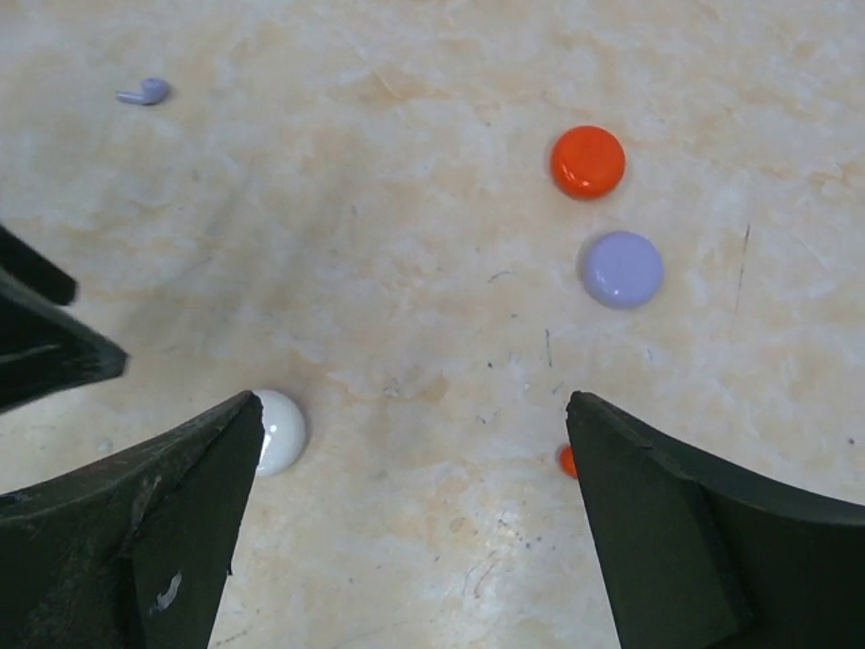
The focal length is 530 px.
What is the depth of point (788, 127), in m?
0.38
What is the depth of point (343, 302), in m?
0.33
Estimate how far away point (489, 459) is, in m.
0.32
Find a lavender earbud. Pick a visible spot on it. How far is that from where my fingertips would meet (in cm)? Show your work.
Where the fingertips would meet: at (419, 401), depth ≈ 14.9 cm
Lavender earbud: at (154, 88), depth ≈ 34.5 cm
Ahead = object depth - fingertip depth = 34.5 - 14.9 = 19.6 cm
Right of the fingertips ≈ -17.9 cm
Down from the fingertips ≈ -17.8 cm
Total distance = √(ahead² + right² + down²) = √(19.6² + (-17.9)² + (-17.8)²) = 32.0 cm
